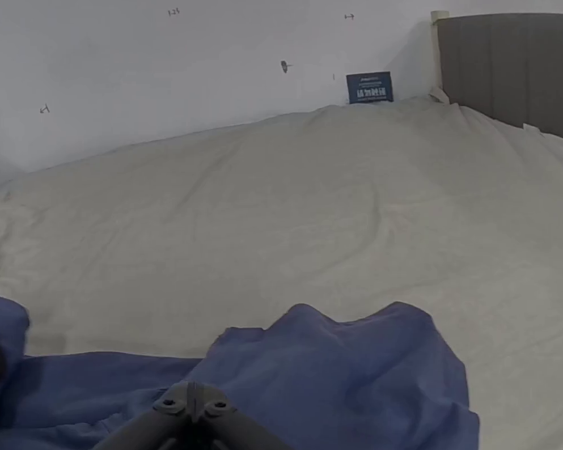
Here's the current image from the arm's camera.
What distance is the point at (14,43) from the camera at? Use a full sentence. The point at (14,43) has a depth from the camera of 34 in.
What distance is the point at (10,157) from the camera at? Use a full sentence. The point at (10,157) has a depth from the camera of 43 in.
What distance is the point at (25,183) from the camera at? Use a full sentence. The point at (25,183) has a depth from the camera of 35 in.
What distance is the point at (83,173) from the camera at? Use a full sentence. The point at (83,173) has a depth from the camera of 32 in.
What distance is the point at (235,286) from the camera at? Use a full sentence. The point at (235,286) has a depth from the camera of 13 in.
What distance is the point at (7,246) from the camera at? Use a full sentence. The point at (7,246) has a depth from the camera of 18 in.
